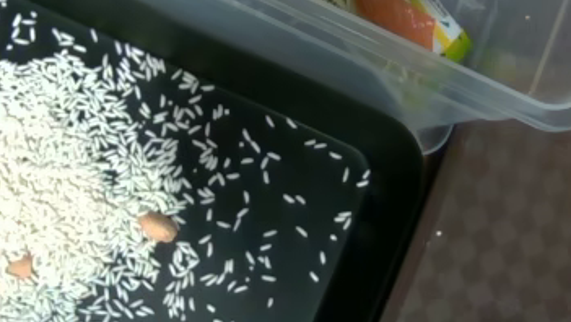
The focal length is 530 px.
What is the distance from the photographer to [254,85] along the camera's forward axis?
25.0cm

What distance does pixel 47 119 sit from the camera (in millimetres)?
239

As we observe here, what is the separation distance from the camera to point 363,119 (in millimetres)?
246

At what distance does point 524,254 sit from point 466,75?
155 mm

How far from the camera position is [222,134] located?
25.5cm

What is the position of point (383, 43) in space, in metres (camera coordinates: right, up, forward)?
(0.030, 0.036, 0.166)

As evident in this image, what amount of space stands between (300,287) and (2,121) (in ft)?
0.524

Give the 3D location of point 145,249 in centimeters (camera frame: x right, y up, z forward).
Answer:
(-6.6, -4.1, 24.3)

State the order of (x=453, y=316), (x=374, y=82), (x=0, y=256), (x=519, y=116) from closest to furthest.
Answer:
(x=519, y=116), (x=374, y=82), (x=0, y=256), (x=453, y=316)

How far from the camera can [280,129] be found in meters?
0.261

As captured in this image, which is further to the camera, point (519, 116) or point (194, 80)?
point (194, 80)

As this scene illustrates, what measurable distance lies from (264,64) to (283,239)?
0.085 m

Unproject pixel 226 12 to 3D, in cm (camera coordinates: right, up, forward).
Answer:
(-2.1, 5.4, 19.2)

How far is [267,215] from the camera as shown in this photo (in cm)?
25.7

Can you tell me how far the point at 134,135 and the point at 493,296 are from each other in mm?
201

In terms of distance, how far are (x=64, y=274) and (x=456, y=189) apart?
0.198 metres

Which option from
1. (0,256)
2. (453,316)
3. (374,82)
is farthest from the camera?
(453,316)

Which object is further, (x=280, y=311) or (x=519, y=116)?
(x=280, y=311)

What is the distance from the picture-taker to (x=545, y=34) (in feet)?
0.722

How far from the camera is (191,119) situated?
0.252m

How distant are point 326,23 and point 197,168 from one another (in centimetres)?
11.1

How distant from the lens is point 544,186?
11.41 inches
